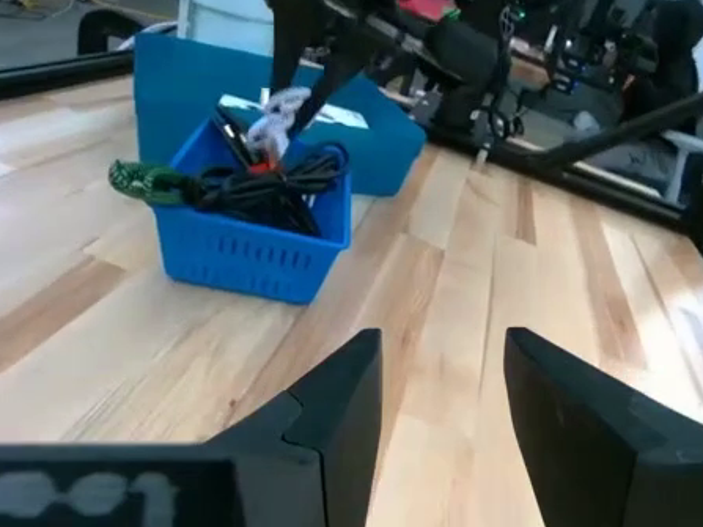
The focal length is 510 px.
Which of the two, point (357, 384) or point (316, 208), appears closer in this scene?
point (357, 384)

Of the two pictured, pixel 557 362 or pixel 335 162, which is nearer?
pixel 557 362

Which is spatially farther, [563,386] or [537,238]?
[537,238]

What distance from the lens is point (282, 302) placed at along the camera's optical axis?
33.2cm

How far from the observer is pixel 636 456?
55 millimetres

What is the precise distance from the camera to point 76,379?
0.248 m

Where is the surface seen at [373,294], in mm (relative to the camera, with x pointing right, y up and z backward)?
(17, -22, -363)

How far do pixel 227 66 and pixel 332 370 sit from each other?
543 mm

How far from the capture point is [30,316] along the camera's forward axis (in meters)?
0.273

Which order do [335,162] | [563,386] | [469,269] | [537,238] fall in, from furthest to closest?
[537,238], [469,269], [335,162], [563,386]

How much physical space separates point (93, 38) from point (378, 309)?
536mm

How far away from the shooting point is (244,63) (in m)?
0.563

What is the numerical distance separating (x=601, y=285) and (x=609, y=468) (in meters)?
0.459

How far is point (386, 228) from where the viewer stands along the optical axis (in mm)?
453

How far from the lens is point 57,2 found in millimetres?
3707

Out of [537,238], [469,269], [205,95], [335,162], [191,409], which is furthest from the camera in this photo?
[205,95]

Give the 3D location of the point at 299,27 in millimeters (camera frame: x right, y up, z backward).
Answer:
(-28, 131, -286)

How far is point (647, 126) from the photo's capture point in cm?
61.9

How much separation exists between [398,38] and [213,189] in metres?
0.136

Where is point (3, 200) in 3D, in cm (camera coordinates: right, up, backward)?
(-22.2, 4.1, -34.9)

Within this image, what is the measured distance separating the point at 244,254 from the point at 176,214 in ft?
0.140

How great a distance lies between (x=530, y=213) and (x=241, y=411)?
1.447ft

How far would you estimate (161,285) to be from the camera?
1.042 feet
